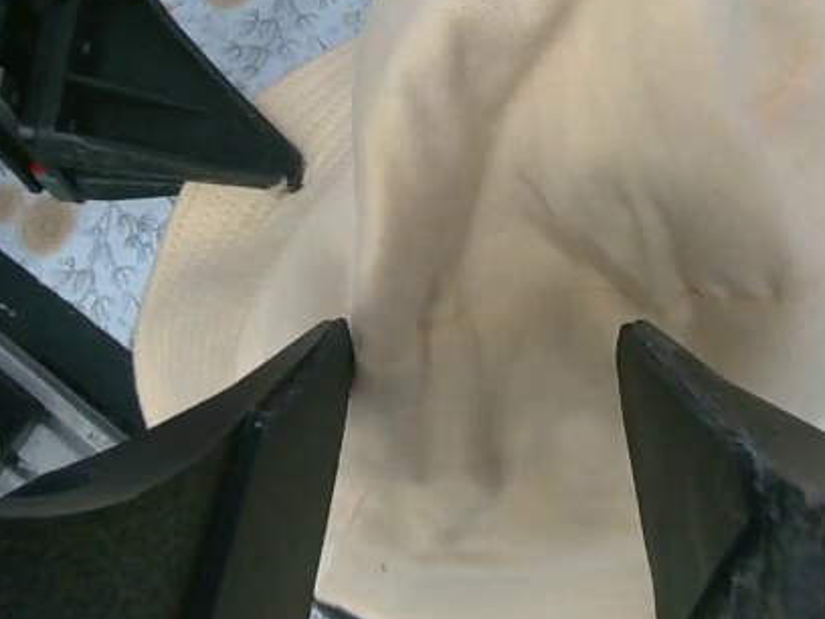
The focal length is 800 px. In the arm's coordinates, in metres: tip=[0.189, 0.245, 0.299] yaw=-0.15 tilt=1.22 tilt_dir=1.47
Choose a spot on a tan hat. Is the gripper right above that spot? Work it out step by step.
Tan hat: at (583, 130)
Spot straight below the gripper: (504, 366)
Gap right in the picture ≈ 0.020 m
Gap up in the picture ≈ 0.039 m
Picture right, in the arm's axes = (cos(yaw), sin(yaw)) = (cos(-0.15), sin(-0.15)) = (0.989, -0.149)
Picture up, in the arm's axes = (-sin(yaw), cos(yaw)) = (0.149, 0.989)
Move = gap right · picture right + gap up · picture up = 0.020 · (0.989, -0.149) + 0.039 · (0.149, 0.989) = (0.026, 0.036) m
Goal = tip + move = (0.189, 0.245) + (0.026, 0.036) = (0.215, 0.281) m
Length of the move = √(0.026² + 0.036²) = 0.044 m
Lined up (within 0.02 m)? 0.044 ≥ 0.02, so no
